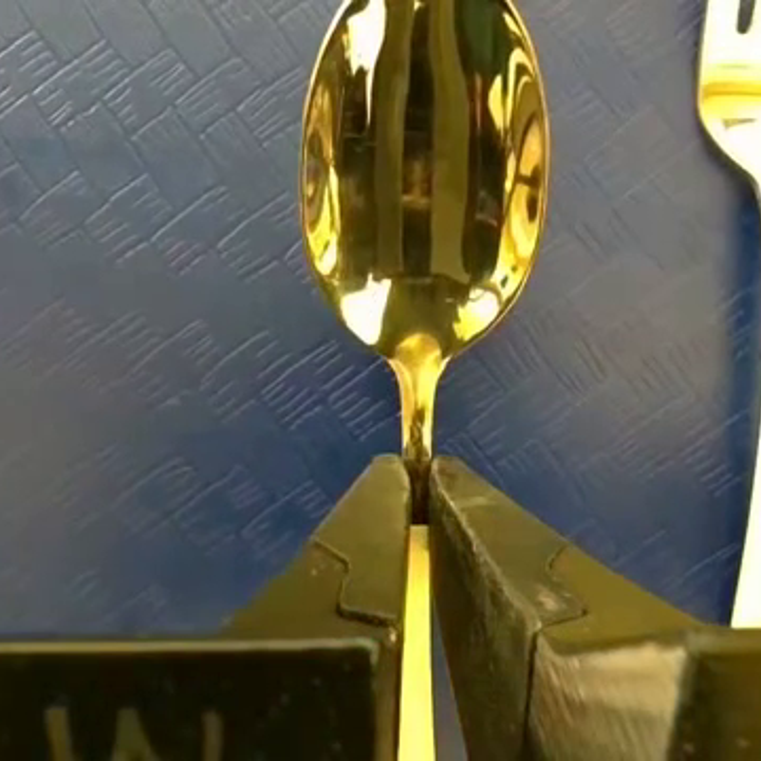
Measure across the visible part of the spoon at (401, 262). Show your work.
Actual size ≈ 3.5 cm
Opposite edges: (309, 262), (531, 262)
Size in pixels = 531 − 309 = 222 px
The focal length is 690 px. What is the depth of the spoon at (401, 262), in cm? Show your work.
Depth = focal length × actual size ÷ size in pixels = 690 × 3.5 ÷ 222 = 10.9 cm
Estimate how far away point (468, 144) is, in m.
0.10
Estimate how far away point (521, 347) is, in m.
0.12
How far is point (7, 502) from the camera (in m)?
0.12
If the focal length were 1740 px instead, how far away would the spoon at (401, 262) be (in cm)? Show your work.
Depth = focal length × actual size ÷ size in pixels = 1740 × 3.5 ÷ 222 = 27.4 cm
